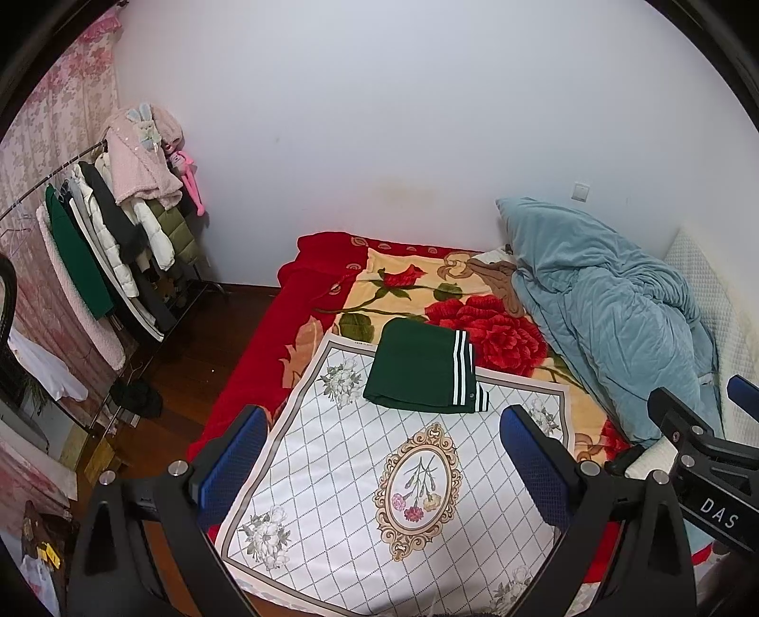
<question>need distance the folded green garment at (418, 366) to the white cloth at (342, 480)
Tell me briefly.</question>
<answer>My estimate is 400 mm.</answer>
<question>In the real world, how wide is the folded green garment? Tell me briefly.</question>
<answer>Something like 322 mm.</answer>
<question>Which is the closer of the two, the white cloth or the folded green garment? Tell me briefly.</question>
<answer>the white cloth</answer>
